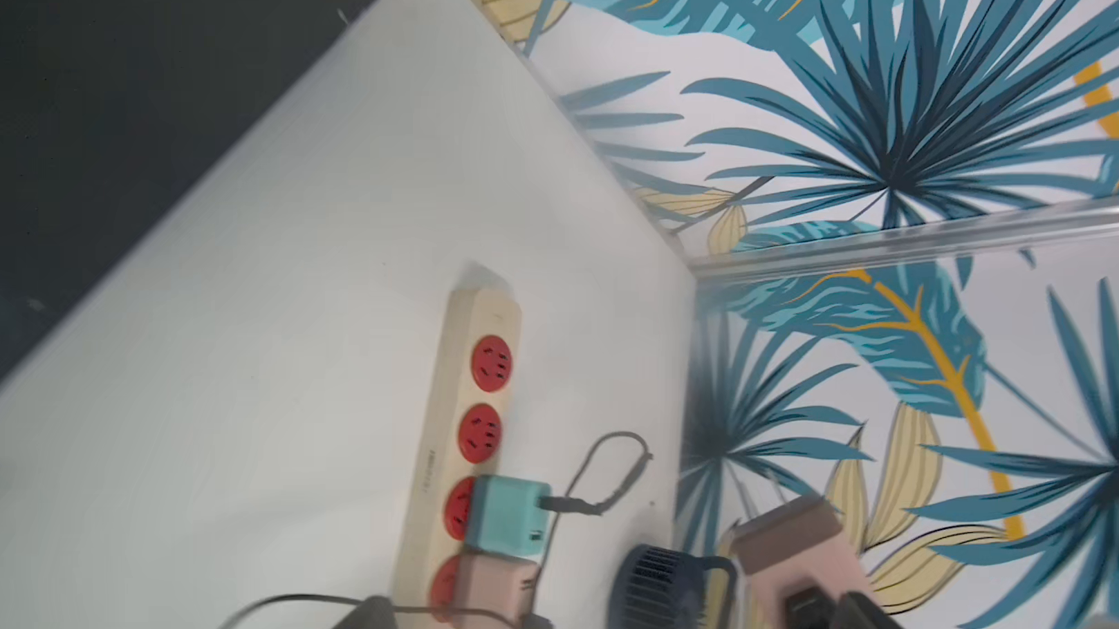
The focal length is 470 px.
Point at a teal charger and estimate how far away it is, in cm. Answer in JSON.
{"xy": [510, 522], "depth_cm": 28.2}
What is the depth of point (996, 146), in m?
0.471
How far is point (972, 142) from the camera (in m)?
0.468
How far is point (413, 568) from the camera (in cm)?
28.2
